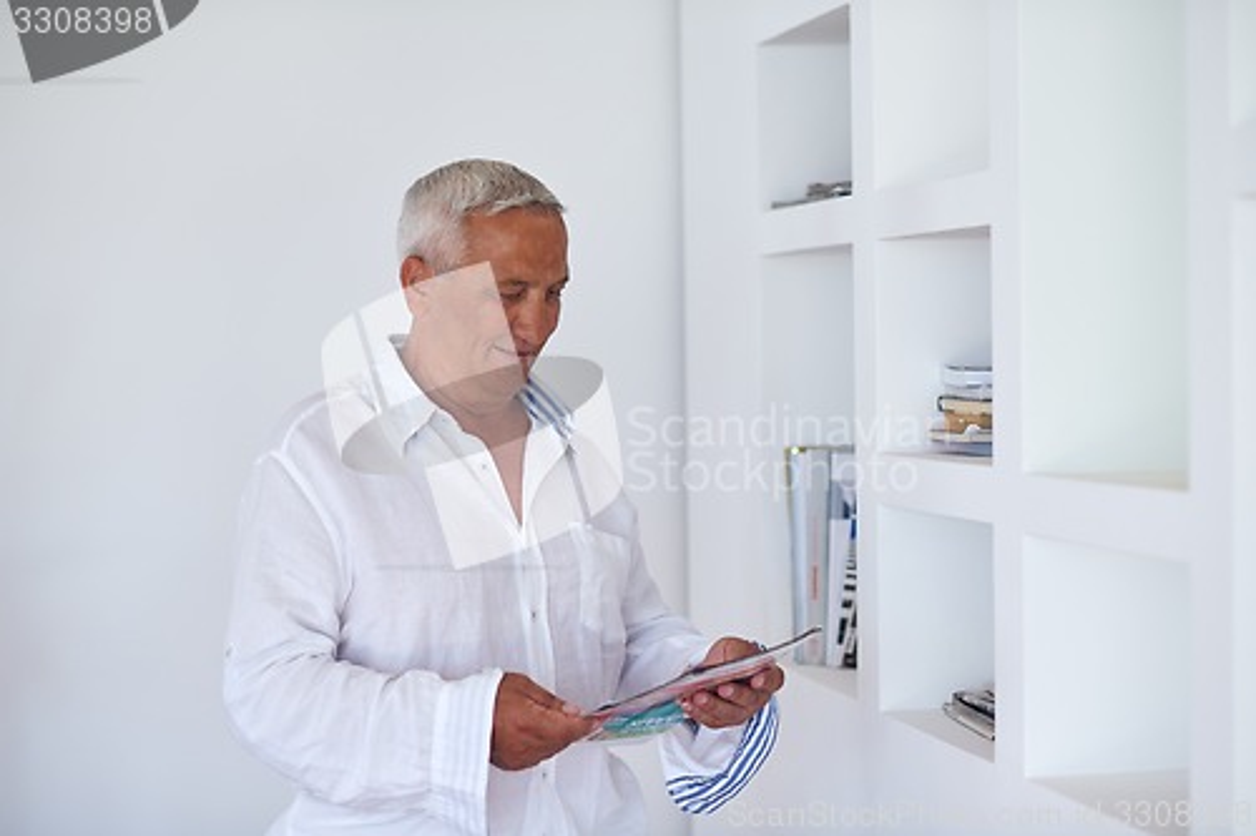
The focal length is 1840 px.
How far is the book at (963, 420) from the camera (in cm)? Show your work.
Endpoints: (940, 421), (992, 423)
True span ≈ 7.7 cm
Span in pixels = √((992 − 940)² + (423 − 421)²) = 52 px
Depth = focal length × true span ÷ span in pixels = 1840 × 7.7 ÷ 52 = 272.5 cm
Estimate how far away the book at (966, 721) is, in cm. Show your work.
Endpoints: (943, 704), (995, 732)
True span ≈ 8.5 cm
Span in pixels = √((995 − 943)² + (732 − 704)²) = 59 px
Depth = focal length × true span ÷ span in pixels = 1840 × 8.5 ÷ 59 = 265.1 cm
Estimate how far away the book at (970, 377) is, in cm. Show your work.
Endpoints: (942, 376), (993, 378)
True span ≈ 7.7 cm
Span in pixels = √((993 − 942)² + (378 − 376)²) = 51 px
Depth = focal length × true span ÷ span in pixels = 1840 × 7.7 ÷ 51 = 277.8 cm
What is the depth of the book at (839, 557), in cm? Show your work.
Endpoints: (841, 447), (841, 667)
True span ≈ 37.2 cm
Span in pixels = 667 − 447 = 220 px
Depth = focal length × true span ÷ span in pixels = 1840 × 37.2 ÷ 220 = 311.1 cm
